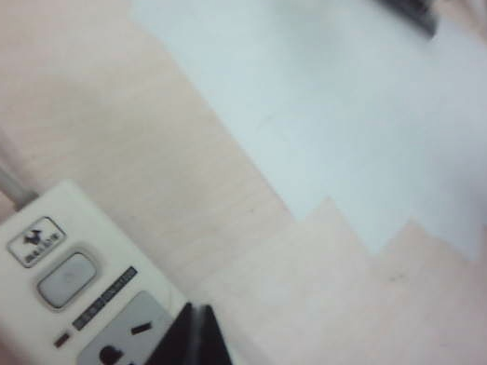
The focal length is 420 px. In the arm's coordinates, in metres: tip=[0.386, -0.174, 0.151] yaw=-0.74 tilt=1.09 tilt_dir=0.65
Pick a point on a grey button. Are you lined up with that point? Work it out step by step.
Grey button: at (58, 288)
Going straight down, the gripper lands at: (141, 348)
Gap right in the picture ≈ -0.033 m
Gap up in the picture ≈ 0.018 m
Picture right, in the arm's axes = (cos(yaw), sin(yaw)) = (cos(-0.74), sin(-0.74)) = (0.738, -0.674)
Picture up, in the arm's axes = (-sin(yaw), cos(yaw)) = (0.674, 0.738)
Move = gap right · picture right + gap up · picture up = -0.033 · (0.738, -0.674) + 0.018 · (0.674, 0.738) = (-0.012, 0.036) m
Goal = tip + move = (0.386, -0.174) + (-0.012, 0.036) = (0.374, -0.138) m
Length of the move = √((-0.012)² + 0.036²) = 0.038 m
Lined up (within 0.02 m)? 0.038 ≥ 0.02, so no
